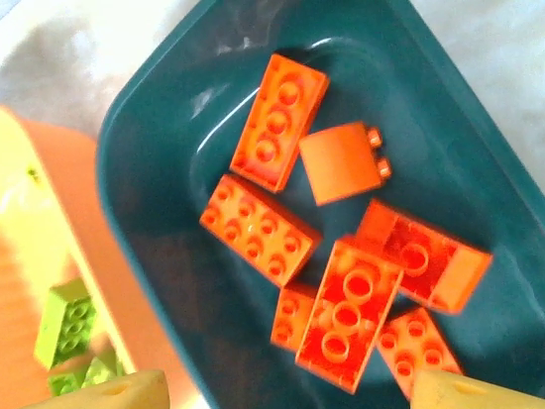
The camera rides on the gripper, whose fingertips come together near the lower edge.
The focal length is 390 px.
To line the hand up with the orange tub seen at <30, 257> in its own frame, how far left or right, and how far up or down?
left 214 mm, then down 80 mm
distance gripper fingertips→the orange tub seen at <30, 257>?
314 mm
